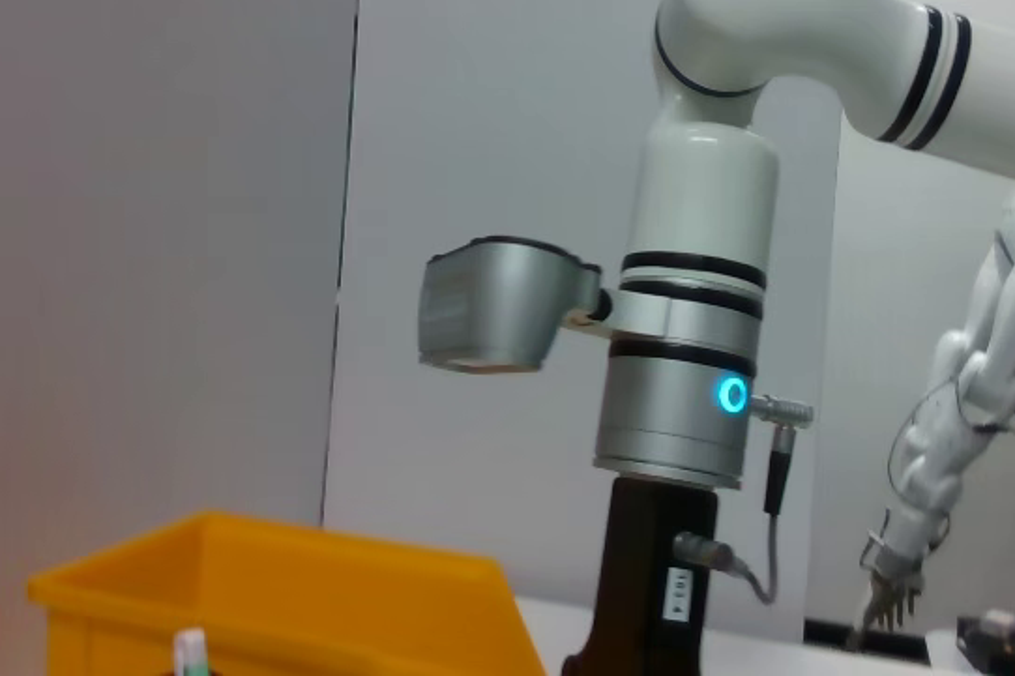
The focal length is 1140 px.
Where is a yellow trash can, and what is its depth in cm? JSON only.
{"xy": [287, 607], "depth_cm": 63.0}
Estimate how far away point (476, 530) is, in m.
0.942
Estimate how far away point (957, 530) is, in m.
2.565
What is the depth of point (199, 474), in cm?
77.6
